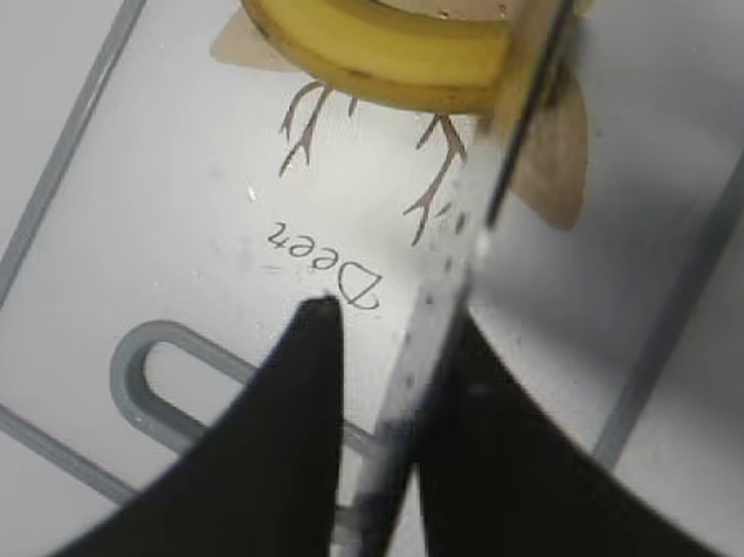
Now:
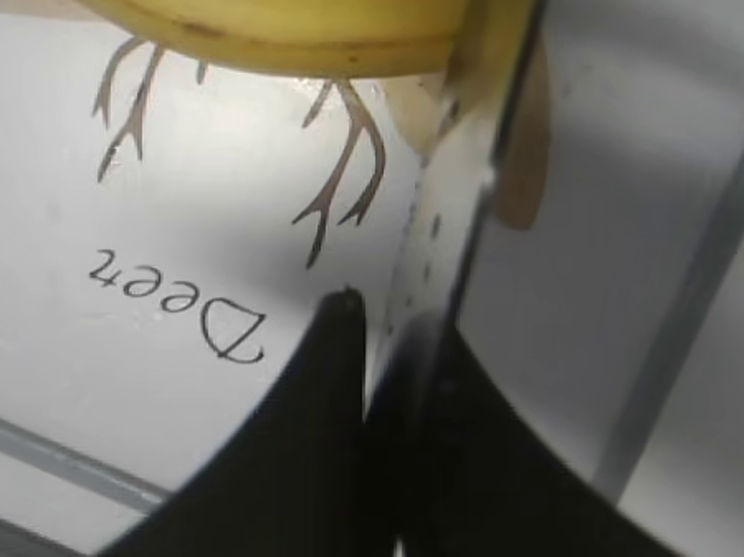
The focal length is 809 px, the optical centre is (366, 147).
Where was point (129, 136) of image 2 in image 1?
[302, 148]
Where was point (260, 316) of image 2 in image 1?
[378, 277]
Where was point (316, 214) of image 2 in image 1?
[420, 209]
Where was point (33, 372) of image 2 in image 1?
[223, 304]
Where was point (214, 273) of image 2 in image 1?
[349, 244]
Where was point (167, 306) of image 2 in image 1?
[316, 265]
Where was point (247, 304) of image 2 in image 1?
[370, 268]
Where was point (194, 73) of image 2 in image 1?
[347, 107]
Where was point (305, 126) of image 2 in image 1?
[417, 148]
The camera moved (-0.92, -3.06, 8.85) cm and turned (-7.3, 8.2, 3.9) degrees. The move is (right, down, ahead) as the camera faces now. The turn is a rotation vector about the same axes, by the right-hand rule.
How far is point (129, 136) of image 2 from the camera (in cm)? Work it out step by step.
In image 1: (302, 148)
Lens distortion: small
With the camera's turn undone = (302, 148) rotated by (7.3, -8.2, -3.9) degrees = (179, 52)
Parallax in y = 52 − 136 = -84 px
Pixels from centre = 52 − 147 = -95 px
Depth = (focal length × move down − pixels from centre × move ahead) ÷ parallax = (809 × (-3.06) − (-95) × 8.85) ÷ (-84) = (-2475.54 − (-840.75)) ÷ (-84) = -1634.79 ÷ (-84) = 19.5 cm
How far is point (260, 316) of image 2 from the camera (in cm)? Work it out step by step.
In image 1: (378, 277)
Lens distortion: small
With the camera's turn undone = (378, 277) rotated by (7.3, -8.2, -3.9) degrees = (267, 176)
Parallax in y = 176 − 316 = -140 px
Pixels from centre = 176 − 147 = 29 px
Depth = (focal length × move down − pixels from centre × move ahead) ÷ parallax = (809 × (-3.06) − 29 × 8.85) ÷ (-140) = (-2475.54 − 256.65) ÷ (-140) = -2732.19 ÷ (-140) = 19.5 cm
